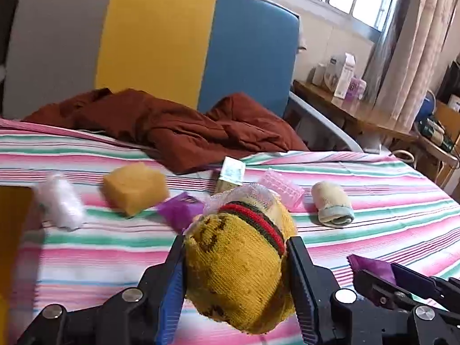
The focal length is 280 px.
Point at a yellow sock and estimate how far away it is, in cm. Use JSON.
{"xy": [239, 269], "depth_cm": 9.4}
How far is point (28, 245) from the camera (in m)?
0.17
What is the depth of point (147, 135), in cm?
41.1
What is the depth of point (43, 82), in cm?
75.4
